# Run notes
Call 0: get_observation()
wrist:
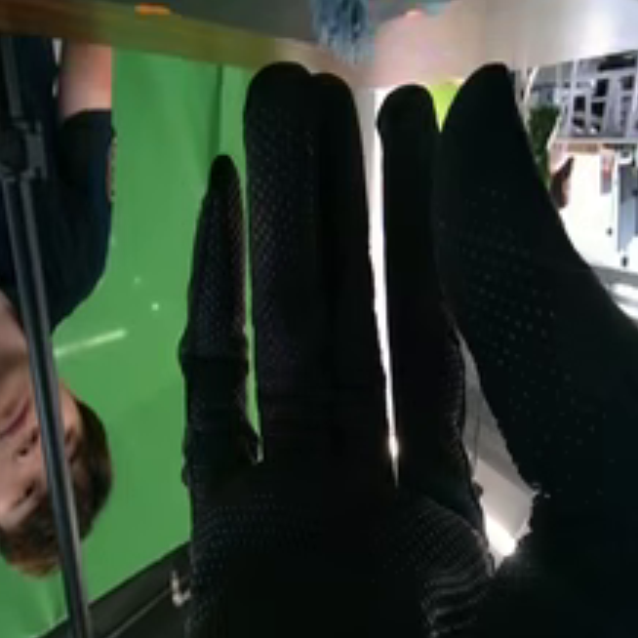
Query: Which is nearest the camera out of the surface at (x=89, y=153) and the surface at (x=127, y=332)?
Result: the surface at (x=89, y=153)
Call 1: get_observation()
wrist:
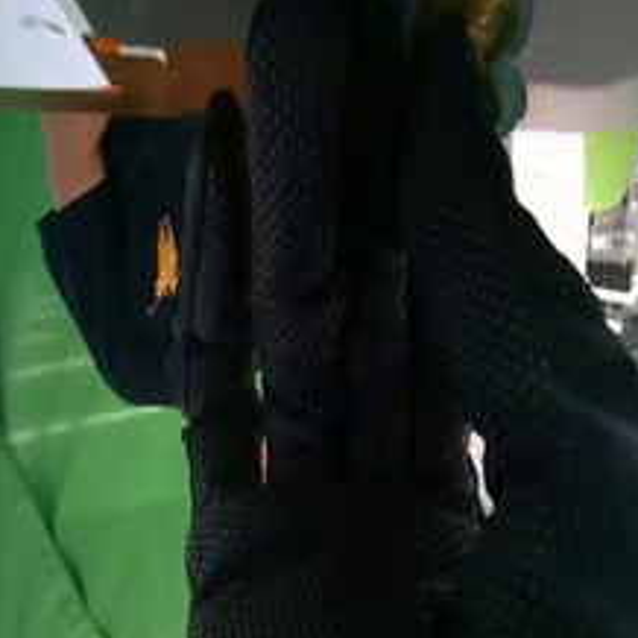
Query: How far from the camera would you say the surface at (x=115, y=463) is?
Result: 1.17m
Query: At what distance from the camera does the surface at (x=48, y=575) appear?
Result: 1.12m
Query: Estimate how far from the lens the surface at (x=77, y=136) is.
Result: 0.53m
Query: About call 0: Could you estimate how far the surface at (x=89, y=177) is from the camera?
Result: 0.69m
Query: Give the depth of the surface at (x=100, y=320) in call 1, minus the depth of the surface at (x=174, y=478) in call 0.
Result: -0.87m
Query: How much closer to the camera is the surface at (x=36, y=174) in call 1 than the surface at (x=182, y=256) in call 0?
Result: 0.33m
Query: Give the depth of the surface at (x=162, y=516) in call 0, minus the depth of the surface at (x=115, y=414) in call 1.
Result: 0.30m
